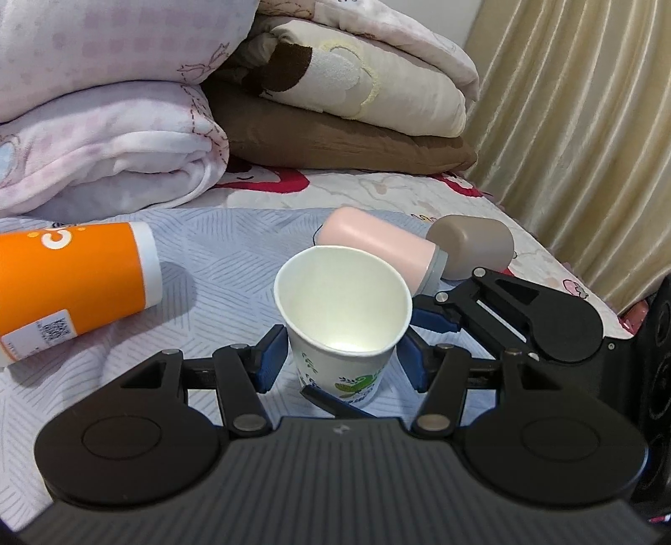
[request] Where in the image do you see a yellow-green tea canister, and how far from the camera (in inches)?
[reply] Can't see any yellow-green tea canister
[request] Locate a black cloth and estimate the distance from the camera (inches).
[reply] Not in this picture
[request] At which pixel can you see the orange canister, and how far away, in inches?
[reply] (71, 285), 5 in
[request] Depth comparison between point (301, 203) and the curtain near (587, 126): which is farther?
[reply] curtain near (587, 126)
